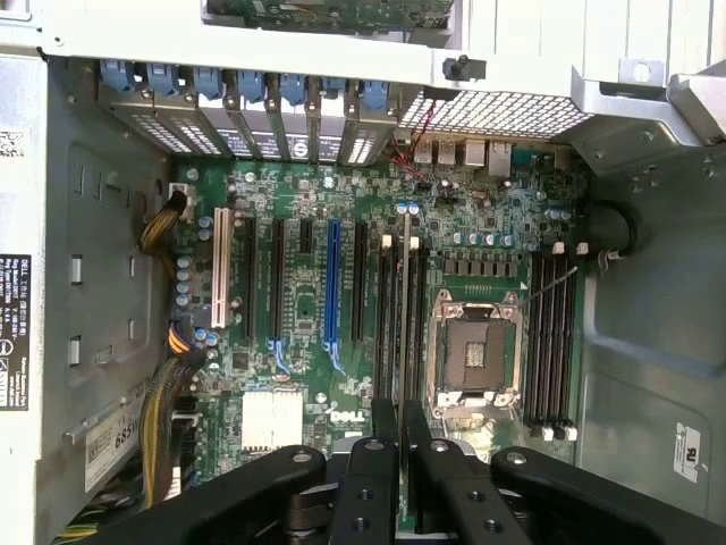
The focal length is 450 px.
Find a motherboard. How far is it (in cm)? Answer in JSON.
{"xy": [336, 288], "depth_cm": 33.8}
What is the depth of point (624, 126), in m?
0.252
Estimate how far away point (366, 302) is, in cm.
34.6
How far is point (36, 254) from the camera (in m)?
0.181
